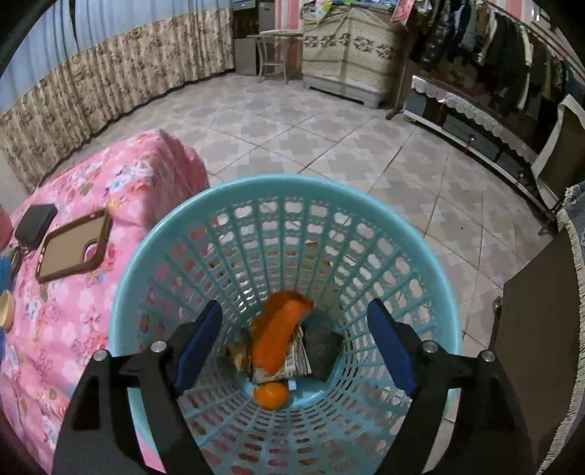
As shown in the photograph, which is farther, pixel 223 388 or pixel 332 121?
pixel 332 121

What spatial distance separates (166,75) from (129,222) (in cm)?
259.9

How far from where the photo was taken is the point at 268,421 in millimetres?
205

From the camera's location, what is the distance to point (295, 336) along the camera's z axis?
0.875 ft

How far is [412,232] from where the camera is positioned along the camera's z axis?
161 millimetres

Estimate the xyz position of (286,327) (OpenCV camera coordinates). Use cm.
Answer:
(-0.9, 10.7, 26.3)

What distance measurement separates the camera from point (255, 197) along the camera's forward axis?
0.20m

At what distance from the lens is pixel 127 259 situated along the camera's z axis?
169 millimetres

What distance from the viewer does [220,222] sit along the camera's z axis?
0.640 ft

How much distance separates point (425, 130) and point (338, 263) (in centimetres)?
174.8

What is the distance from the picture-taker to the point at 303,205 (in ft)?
0.67

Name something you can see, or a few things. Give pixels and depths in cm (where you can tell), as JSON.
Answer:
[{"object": "light blue basket", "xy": [154, 234], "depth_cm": 15.0}, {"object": "orange wrapper", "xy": [278, 336], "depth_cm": 25.8}, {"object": "orange fruit", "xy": [271, 395], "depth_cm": 24.4}, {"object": "dark cabinet", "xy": [541, 347]}]

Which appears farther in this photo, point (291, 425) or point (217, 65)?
point (217, 65)

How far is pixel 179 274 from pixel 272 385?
19.4 centimetres

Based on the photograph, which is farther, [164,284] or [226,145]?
[226,145]

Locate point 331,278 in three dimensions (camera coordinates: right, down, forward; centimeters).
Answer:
(4.7, 4.8, 27.0)

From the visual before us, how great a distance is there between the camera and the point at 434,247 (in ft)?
2.52

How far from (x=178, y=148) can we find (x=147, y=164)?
0.14 meters
